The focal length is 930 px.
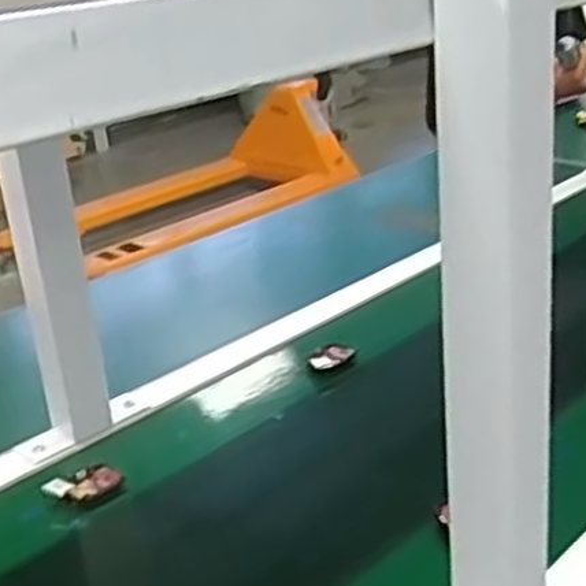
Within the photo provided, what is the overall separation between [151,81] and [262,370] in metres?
0.551

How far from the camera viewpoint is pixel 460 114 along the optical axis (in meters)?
0.420

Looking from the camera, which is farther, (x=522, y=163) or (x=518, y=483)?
(x=518, y=483)

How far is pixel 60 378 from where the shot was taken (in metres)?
0.786

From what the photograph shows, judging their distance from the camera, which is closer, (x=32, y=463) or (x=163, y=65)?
(x=163, y=65)

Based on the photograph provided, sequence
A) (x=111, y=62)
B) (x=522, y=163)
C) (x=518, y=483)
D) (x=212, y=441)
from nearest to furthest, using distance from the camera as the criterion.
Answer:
(x=111, y=62)
(x=522, y=163)
(x=518, y=483)
(x=212, y=441)

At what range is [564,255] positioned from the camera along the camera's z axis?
1.449m

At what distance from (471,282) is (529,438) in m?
0.088

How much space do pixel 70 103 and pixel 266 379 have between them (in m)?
0.571

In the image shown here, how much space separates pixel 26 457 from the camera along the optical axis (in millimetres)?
796

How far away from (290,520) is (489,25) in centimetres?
49.2

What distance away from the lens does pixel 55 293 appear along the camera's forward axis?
0.762 metres

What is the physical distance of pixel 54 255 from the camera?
75.4cm

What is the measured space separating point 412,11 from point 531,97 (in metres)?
0.065

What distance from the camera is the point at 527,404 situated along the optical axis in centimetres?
46.3

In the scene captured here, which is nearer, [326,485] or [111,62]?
[111,62]

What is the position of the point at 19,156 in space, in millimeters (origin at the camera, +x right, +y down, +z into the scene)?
(-207, -104, 720)

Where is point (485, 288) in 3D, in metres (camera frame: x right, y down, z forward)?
(0.092, -0.002, 0.444)

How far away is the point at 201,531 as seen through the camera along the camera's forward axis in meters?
0.796

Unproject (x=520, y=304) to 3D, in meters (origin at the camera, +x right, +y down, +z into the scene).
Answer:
(0.110, 0.006, 0.445)

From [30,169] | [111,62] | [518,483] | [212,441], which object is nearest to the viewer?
[111,62]

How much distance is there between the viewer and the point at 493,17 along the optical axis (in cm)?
39.1

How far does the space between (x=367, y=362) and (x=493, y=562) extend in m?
0.406
